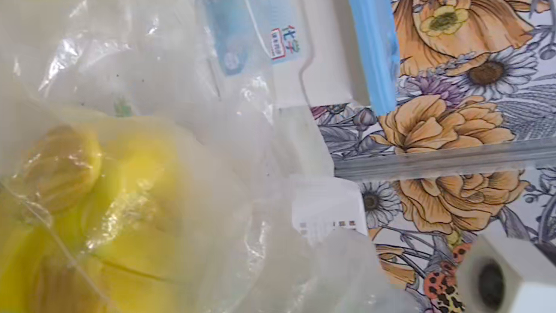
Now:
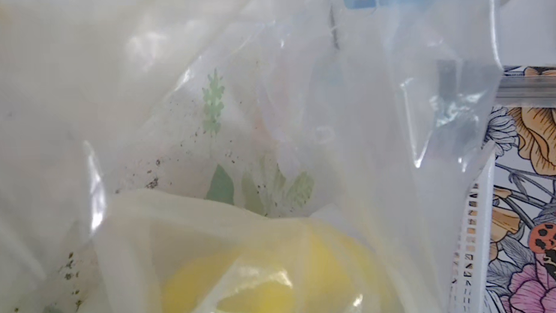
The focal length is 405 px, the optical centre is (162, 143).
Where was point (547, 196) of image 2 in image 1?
[431, 249]
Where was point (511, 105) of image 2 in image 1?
[392, 179]
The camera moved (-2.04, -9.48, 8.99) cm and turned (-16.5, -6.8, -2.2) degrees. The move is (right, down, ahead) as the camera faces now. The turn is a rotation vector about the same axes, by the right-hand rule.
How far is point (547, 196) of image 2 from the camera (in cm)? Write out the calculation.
Match in image 1: (431, 249)
Lens distortion: small, but non-square pixels can throw off triangulation
Estimated depth ≈ 69.9 cm
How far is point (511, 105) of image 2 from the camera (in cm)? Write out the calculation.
Match in image 1: (392, 179)
Lens distortion: small
Corrected for the turn = (392, 179) rotated by (16.5, 6.8, 2.2) degrees = (465, 70)
Disparity in x = 465 - 511 = -46 px
Pixels from centre = 465 - 162 = 303 px
Depth = (focal length * move right - pixels from centre * move ahead) / disparity = (405 * (-2.04) - 303 * 8.99) / (-46) = (-826.2 - 2723.97) / (-46) = -3550.17 / (-46) = 77.2 cm
